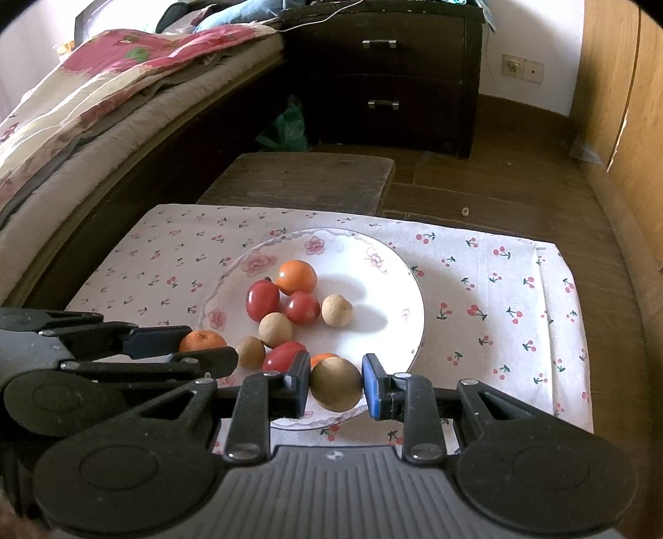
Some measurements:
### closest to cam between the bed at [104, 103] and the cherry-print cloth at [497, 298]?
the cherry-print cloth

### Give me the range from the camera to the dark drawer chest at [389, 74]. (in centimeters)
72.3 centimeters

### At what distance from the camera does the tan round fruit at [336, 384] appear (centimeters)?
12.1 centimeters

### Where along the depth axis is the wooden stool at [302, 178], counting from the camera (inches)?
17.0 inches

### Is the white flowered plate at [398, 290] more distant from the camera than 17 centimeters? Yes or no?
yes

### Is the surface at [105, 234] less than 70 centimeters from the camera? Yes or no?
yes

